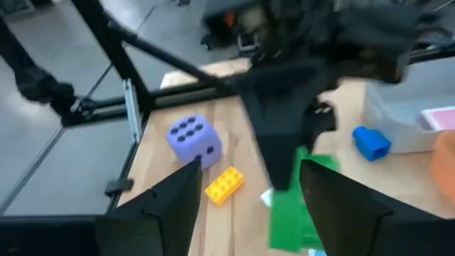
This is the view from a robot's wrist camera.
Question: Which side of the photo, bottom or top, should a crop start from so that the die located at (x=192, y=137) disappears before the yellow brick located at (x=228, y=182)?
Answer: top

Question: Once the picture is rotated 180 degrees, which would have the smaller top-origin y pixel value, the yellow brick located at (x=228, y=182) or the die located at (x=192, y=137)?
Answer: the yellow brick

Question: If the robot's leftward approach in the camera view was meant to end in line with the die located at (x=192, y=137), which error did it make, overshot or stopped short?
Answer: stopped short

